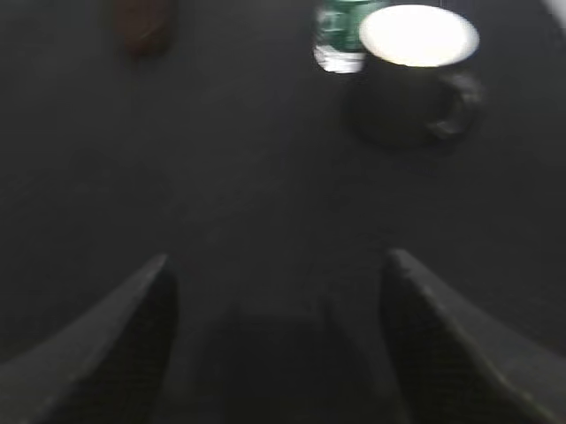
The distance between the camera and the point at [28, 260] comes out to 26.6 cm.
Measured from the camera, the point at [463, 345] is 7.6 cm away.
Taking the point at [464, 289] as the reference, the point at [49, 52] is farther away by 14.6 cm.
